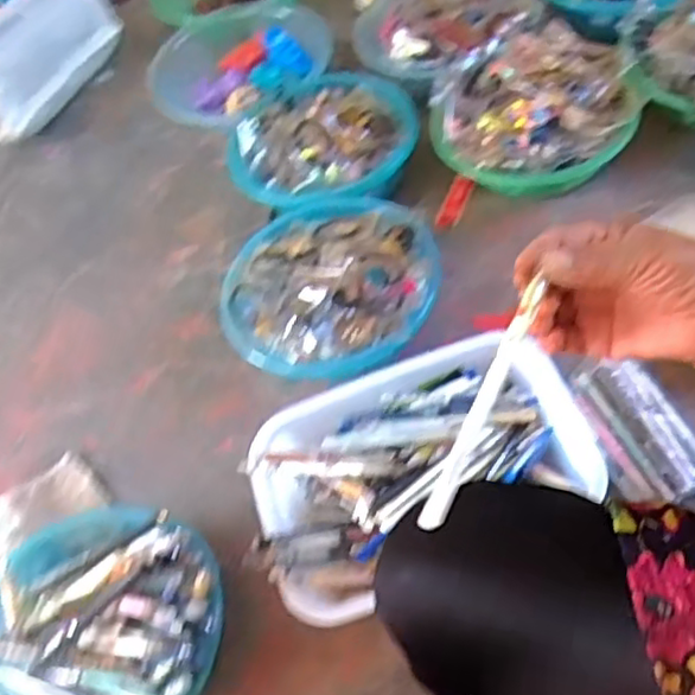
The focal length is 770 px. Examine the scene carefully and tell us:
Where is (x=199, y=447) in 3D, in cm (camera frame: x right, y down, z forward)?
(-14.6, 10.6, 82.5)

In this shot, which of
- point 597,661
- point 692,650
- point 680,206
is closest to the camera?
point 692,650

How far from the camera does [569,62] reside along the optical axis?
2.937ft

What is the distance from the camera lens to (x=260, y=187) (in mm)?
929

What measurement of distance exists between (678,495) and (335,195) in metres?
0.50

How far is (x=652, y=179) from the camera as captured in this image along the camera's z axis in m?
0.90

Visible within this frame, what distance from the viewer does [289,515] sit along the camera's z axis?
67.8cm

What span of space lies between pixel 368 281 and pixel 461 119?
0.900 feet

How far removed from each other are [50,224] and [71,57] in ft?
0.89

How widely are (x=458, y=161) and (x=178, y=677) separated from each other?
1.960 feet

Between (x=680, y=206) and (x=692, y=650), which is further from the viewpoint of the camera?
(x=680, y=206)

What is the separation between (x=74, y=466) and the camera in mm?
853

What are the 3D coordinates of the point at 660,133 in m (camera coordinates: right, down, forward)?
(0.392, -0.267, 0.921)

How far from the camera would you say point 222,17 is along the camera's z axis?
3.887 feet

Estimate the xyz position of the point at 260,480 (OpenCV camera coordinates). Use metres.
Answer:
(-0.073, 0.121, 0.701)

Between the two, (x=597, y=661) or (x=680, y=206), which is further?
(x=680, y=206)

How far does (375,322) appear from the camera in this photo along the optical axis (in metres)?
0.75

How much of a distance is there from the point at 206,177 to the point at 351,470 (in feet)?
2.00

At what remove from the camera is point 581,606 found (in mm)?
442

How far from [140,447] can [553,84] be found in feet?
1.98

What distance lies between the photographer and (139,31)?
4.534 feet

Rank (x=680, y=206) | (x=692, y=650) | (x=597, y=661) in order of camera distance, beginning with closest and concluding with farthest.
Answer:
(x=692, y=650)
(x=597, y=661)
(x=680, y=206)
